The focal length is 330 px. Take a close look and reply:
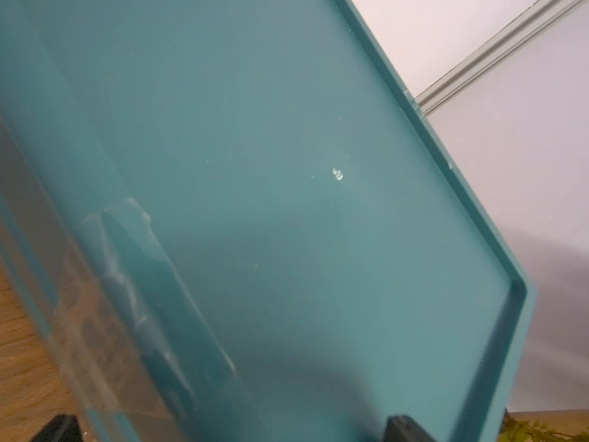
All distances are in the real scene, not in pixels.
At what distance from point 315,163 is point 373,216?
0.033 meters

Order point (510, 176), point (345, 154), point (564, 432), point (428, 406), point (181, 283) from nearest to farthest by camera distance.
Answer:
point (181, 283) < point (428, 406) < point (345, 154) < point (564, 432) < point (510, 176)

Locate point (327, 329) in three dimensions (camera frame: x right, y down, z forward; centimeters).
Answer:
(0.9, 3.1, 10.6)

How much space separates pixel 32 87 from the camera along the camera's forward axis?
66mm

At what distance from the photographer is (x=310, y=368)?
0.314 ft

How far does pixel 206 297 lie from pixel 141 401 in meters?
0.026

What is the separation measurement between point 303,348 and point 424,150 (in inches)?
5.37

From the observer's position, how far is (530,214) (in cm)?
59.1

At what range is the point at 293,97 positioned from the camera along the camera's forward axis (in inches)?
5.46

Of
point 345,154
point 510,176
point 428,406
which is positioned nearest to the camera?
point 428,406

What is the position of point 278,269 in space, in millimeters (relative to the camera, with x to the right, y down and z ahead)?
(-5, 14, 101)

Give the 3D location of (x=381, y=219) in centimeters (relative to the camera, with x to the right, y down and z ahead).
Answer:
(3.5, -0.1, 14.8)

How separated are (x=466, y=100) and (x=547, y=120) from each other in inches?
4.37

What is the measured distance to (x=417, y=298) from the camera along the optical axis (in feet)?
0.468

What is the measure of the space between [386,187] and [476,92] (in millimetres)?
533

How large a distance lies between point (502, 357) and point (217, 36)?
168mm

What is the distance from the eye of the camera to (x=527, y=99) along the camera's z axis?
1.846 feet

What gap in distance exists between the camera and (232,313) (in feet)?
0.280

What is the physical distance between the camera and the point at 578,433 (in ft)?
1.551

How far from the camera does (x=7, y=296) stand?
218 millimetres

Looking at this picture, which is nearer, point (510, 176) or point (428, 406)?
point (428, 406)

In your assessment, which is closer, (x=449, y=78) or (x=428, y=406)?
(x=428, y=406)

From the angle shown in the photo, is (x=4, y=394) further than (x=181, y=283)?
Yes
